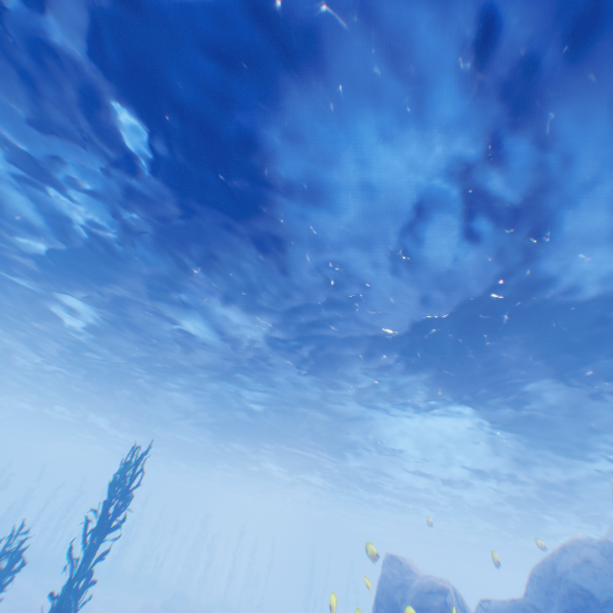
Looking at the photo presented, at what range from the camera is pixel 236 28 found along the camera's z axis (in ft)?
17.4

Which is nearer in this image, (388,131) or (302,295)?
(388,131)

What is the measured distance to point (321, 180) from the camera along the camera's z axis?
7.08 meters

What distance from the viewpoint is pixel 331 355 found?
12.9 meters

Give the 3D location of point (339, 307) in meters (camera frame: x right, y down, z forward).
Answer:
(1.12, 0.05, 10.41)

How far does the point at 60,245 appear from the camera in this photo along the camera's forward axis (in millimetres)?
10984

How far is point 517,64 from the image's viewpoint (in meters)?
4.91

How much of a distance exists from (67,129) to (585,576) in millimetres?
18869

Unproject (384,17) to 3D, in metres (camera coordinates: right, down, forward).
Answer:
(1.23, -4.54, 4.82)

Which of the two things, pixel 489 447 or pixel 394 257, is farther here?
pixel 489 447

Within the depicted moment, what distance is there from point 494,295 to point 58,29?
454 inches

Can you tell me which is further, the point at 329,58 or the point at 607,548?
the point at 607,548

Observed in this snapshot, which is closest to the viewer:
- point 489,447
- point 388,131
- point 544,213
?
point 388,131

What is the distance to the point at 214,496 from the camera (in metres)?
71.9

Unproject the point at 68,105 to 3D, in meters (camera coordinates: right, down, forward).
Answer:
(-5.42, -4.57, 6.98)

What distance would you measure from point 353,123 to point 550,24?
10.2 feet

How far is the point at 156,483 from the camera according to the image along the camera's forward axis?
251 feet

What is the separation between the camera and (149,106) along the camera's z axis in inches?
260

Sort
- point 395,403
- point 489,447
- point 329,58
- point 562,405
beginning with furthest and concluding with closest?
point 489,447 → point 395,403 → point 562,405 → point 329,58

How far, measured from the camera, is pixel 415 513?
3603 centimetres

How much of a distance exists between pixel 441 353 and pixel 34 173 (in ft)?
45.9

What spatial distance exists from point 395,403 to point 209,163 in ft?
43.0

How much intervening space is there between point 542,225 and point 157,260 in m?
11.0
